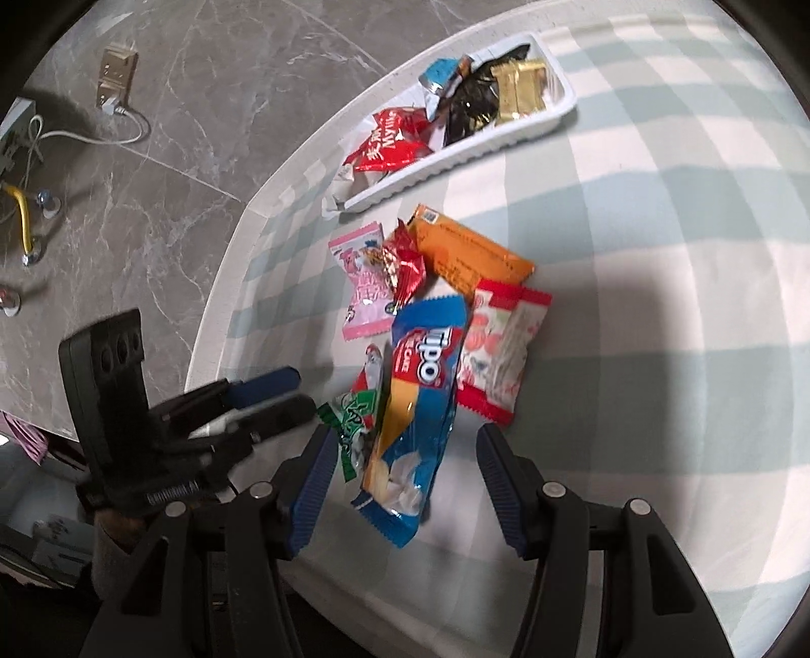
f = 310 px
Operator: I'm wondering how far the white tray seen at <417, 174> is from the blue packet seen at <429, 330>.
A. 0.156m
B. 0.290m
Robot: A
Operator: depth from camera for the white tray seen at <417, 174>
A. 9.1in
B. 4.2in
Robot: A
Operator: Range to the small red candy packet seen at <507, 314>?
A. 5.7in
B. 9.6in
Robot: A
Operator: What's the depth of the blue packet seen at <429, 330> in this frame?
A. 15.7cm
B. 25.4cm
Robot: A
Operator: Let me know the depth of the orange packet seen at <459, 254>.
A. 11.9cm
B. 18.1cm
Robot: B
